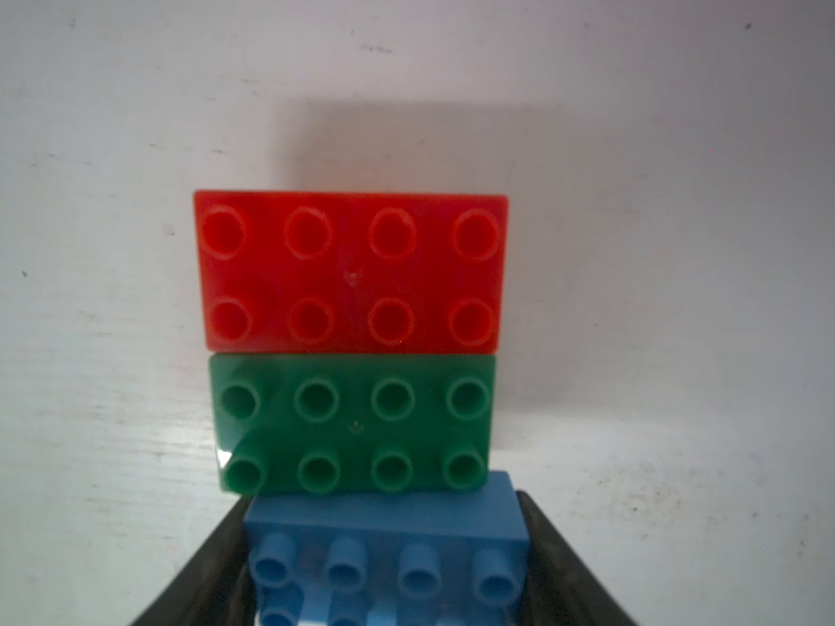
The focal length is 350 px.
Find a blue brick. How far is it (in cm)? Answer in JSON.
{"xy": [357, 559], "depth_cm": 6.6}
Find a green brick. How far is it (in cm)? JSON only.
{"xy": [325, 423], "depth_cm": 7.1}
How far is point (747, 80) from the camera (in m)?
0.11
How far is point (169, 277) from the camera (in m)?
0.11
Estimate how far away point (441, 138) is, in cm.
10.5
